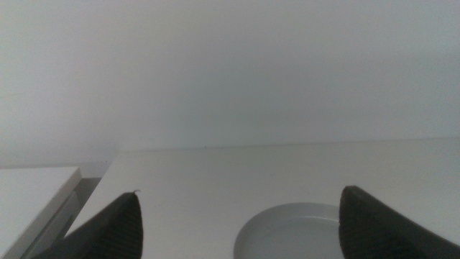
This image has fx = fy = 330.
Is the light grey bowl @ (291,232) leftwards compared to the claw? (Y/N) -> N.
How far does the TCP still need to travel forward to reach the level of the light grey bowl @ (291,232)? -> About 0.237 m.
